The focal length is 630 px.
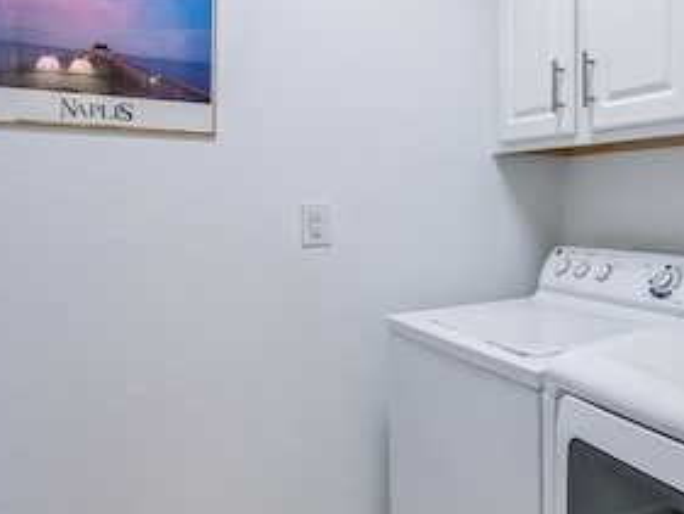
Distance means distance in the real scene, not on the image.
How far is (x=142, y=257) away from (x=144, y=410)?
374 millimetres

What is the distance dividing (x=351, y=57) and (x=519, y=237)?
818 mm

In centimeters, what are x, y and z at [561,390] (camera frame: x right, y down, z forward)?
(39, 23, 105)

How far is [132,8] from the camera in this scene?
5.22ft

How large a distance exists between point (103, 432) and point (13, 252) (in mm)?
466

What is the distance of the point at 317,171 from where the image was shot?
5.91 ft

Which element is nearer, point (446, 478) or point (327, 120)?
point (446, 478)

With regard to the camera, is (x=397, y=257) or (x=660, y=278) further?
(x=397, y=257)

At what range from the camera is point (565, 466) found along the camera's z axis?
1.06m

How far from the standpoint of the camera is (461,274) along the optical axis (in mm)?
1989

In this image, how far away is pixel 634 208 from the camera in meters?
1.81

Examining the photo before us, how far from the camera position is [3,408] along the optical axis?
1.60m

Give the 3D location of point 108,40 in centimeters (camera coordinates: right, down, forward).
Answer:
(-53, -52, 159)

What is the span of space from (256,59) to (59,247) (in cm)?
65

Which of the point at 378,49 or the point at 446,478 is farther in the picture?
the point at 378,49

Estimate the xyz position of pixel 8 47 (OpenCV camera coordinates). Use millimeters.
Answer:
(-697, -467, 1514)

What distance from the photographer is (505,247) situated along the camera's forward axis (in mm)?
2040

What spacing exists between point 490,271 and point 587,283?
14.5 inches

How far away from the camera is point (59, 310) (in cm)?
162

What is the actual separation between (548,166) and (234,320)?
3.79ft

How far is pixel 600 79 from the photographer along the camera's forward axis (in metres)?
1.50
